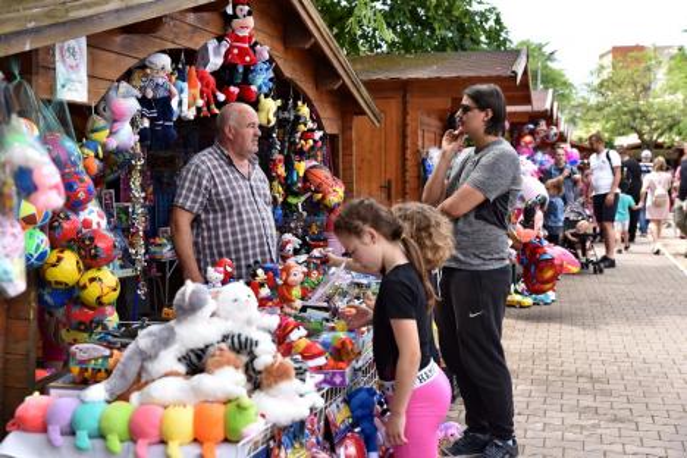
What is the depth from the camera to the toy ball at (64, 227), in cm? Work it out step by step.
Edges: (64, 210), (64, 248)
Real size parallel to the image plane ≈ 16.0 cm
Size in pixels = 248 − 210 = 38 px
Focal length ≈ 850 px
Depth = focal length × real size ÷ size in pixels = 850 × 16.0 ÷ 38 = 357.9 cm
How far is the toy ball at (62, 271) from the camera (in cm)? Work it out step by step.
Edges: (41, 269), (83, 269)
Real size parallel to the image plane ≈ 18.0 cm
Size in pixels = 83 − 41 = 42 px
Depth = focal length × real size ÷ size in pixels = 850 × 18.0 ÷ 42 = 364.3 cm
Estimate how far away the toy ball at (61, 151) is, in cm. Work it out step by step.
Edges: (52, 132), (76, 171)
Real size parallel to the image plane ≈ 19.1 cm
Size in pixels = √((76 − 52)² + (171 − 132)²) = 46 px
Depth = focal length × real size ÷ size in pixels = 850 × 19.1 ÷ 46 = 352.9 cm
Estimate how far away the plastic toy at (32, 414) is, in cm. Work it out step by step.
Edges: (6, 425), (46, 425)
Real size parallel to the image plane ≈ 13.0 cm
Size in pixels = 46 − 6 = 40 px
Depth = focal length × real size ÷ size in pixels = 850 × 13.0 ÷ 40 = 276.2 cm
